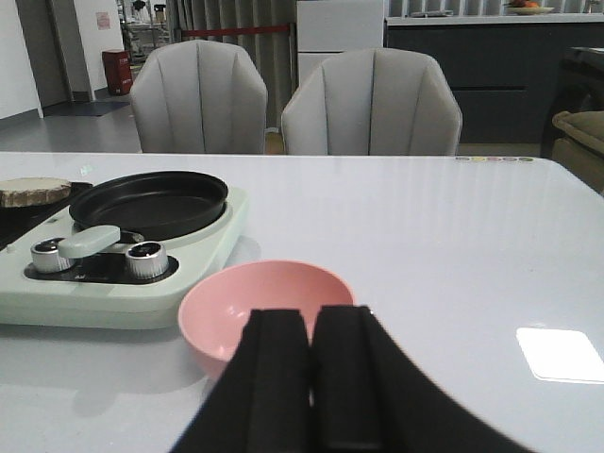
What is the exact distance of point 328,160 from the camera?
873mm

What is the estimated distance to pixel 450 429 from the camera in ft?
0.226

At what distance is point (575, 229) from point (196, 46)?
1.537m

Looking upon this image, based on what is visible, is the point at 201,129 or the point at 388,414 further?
the point at 201,129

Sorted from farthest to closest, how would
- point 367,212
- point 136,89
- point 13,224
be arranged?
1. point 136,89
2. point 367,212
3. point 13,224

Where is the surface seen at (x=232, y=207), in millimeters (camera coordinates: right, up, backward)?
(-75, 10, -523)

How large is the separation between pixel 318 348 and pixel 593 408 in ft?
1.063

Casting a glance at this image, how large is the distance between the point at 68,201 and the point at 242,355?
535 mm

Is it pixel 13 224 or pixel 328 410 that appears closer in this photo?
pixel 328 410

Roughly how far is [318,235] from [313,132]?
76.2 cm

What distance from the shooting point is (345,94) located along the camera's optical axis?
1317mm

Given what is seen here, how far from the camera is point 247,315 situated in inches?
15.41

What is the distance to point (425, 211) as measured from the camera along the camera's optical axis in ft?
2.121

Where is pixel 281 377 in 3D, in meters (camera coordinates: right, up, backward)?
(-0.003, -0.030, -0.086)

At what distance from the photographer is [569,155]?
58.49 inches

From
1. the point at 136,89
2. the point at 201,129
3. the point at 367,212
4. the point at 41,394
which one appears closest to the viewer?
the point at 41,394

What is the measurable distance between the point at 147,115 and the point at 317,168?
3.451 ft

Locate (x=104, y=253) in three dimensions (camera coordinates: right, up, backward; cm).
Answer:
(-17.6, -3.4, -42.1)

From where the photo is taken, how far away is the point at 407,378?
0.082m

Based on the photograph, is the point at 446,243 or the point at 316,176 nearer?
the point at 446,243

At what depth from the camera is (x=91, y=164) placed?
88.4 centimetres

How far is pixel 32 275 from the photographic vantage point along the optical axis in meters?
0.396

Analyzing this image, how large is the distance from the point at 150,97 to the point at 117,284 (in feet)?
4.694
